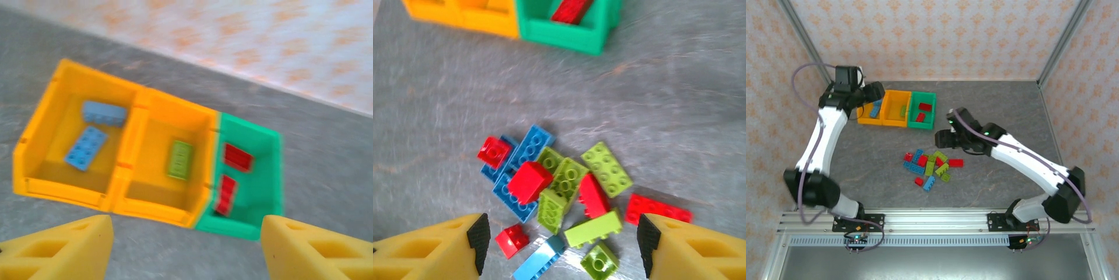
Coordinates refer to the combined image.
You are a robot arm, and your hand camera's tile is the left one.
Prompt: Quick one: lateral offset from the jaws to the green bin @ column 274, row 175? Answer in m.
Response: right 0.142 m

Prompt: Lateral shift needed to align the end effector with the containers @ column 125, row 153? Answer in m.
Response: left 0.080 m

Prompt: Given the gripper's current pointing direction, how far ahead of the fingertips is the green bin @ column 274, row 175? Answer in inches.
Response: 9.6 in

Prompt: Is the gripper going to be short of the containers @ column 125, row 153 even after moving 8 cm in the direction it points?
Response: yes

